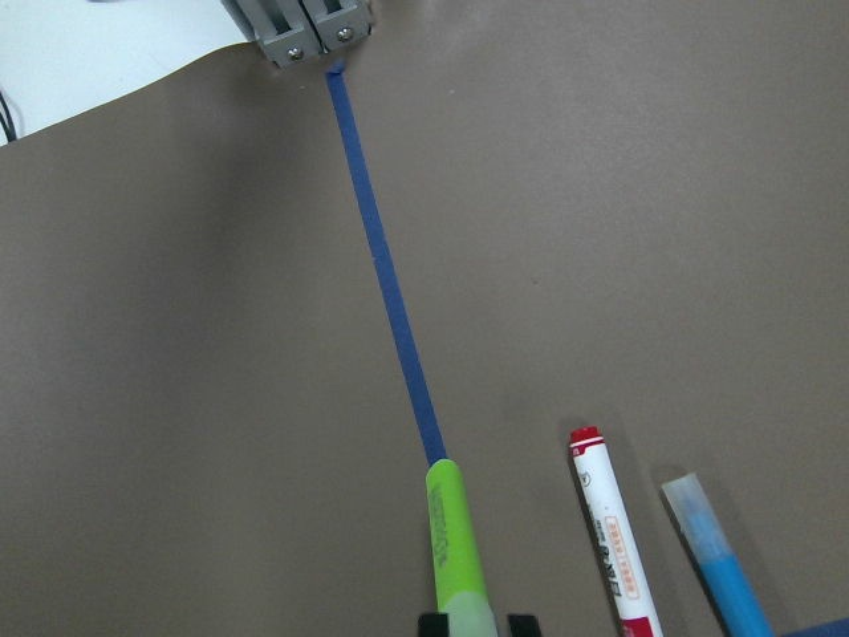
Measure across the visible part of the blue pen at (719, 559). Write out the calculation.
Real size ≈ 1.5 cm
Endpoints: (700, 569), (732, 553)
Apparent size = √((732 - 700)² + (569 - 553)²) = 36 px
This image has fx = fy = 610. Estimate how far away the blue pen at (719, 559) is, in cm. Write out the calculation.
Depth = focal length × real size / apparent size = 610 × 1.5 / 36 = 25.4 cm
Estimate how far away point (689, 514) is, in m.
0.267
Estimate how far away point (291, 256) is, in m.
0.352
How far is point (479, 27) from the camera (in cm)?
36.9
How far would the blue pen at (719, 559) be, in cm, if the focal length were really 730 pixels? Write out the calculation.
Depth = focal length × real size / apparent size = 730 × 1.5 / 36 = 30.4 cm
